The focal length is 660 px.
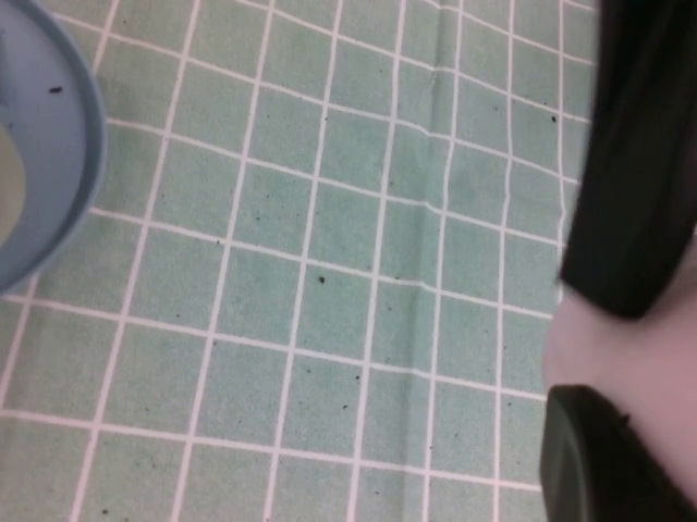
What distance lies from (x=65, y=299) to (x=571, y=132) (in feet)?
1.04

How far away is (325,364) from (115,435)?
0.10 metres

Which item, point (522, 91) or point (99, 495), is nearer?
point (99, 495)

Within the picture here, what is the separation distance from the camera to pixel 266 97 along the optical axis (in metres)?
0.35

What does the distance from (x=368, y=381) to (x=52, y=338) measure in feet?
0.47

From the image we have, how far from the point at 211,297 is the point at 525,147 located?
220 mm

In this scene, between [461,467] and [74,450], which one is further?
[461,467]

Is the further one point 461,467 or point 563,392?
point 461,467

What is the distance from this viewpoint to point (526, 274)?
15.14 inches

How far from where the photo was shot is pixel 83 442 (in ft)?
0.90

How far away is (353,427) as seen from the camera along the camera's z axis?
0.32 m

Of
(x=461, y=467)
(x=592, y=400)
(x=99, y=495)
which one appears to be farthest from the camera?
(x=461, y=467)

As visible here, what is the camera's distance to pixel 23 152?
11.76 inches

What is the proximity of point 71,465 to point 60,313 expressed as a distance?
0.06 m

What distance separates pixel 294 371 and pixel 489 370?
0.11 m

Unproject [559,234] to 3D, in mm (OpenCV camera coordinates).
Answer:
(126, -20, 403)

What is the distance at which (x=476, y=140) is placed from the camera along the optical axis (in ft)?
1.31

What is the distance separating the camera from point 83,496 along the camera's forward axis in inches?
10.56

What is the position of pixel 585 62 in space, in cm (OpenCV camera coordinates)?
(16.1, -14.0, 45.7)

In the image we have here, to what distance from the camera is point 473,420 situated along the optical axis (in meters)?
0.34

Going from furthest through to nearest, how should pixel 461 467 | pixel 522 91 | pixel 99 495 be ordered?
1. pixel 522 91
2. pixel 461 467
3. pixel 99 495

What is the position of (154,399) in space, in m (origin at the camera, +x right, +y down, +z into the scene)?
(-0.085, 0.058, 0.289)

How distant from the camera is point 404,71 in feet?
1.29
